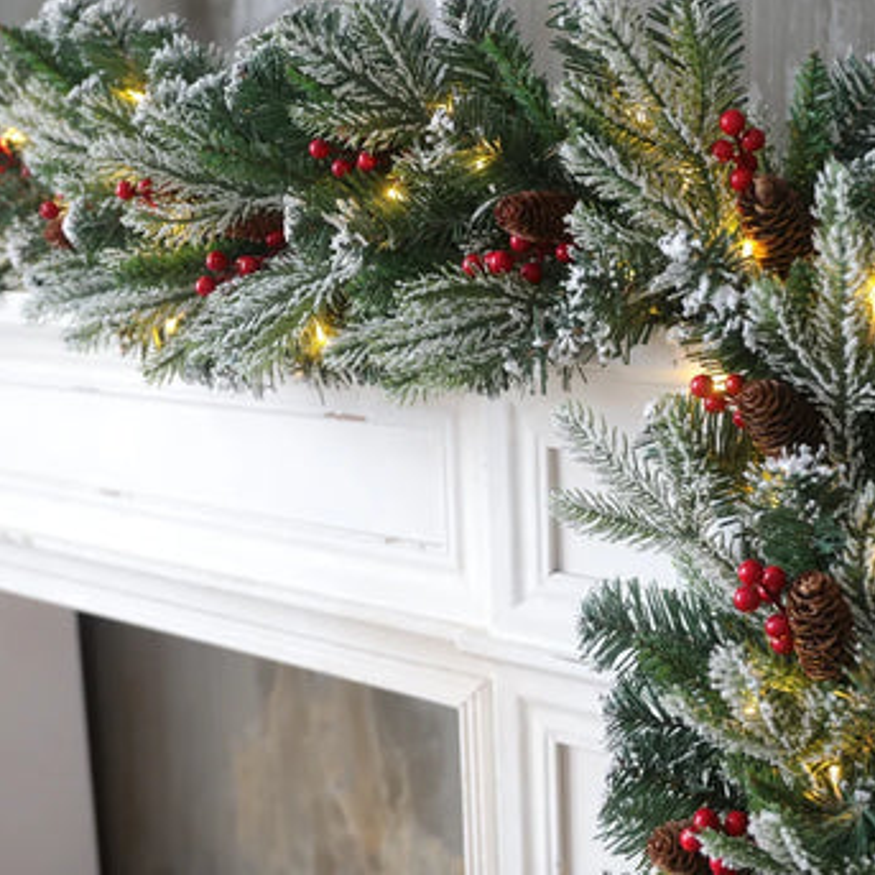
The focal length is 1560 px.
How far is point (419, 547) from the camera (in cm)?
104.6
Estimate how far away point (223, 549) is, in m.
1.147
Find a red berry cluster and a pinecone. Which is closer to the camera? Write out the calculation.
Red berry cluster: pixel (519, 258), depth ≈ 88.1 cm
Pinecone: pixel (820, 623), depth ≈ 76.2 cm
Compare the depths: 76.2 < 88.1
Closer to the camera: pinecone
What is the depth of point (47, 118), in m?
1.048
